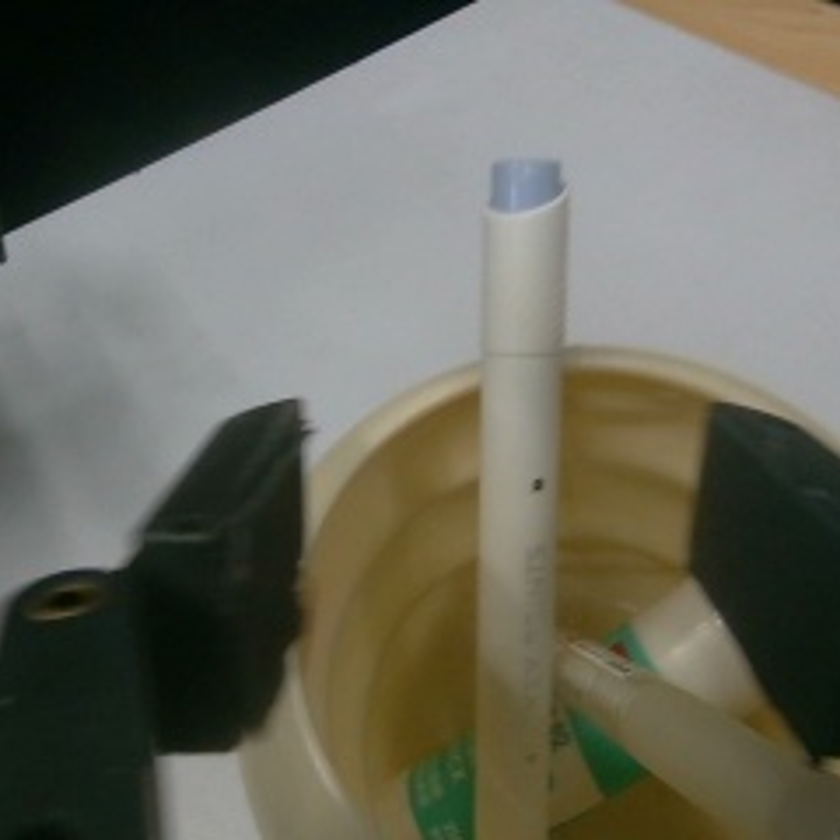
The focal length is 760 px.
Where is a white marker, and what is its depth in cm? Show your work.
Location: (516, 414)
Endpoints: (482, 499), (556, 501)
Span in the image = √((556 − 482)² + (501 − 499)²) = 74 px
Real span ≈ 1.1 cm
Depth = focal length × real span ÷ span in the image = 760 × 1.1 ÷ 74 = 11.3 cm
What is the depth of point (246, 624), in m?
0.07
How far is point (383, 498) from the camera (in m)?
0.13
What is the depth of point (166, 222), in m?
0.33
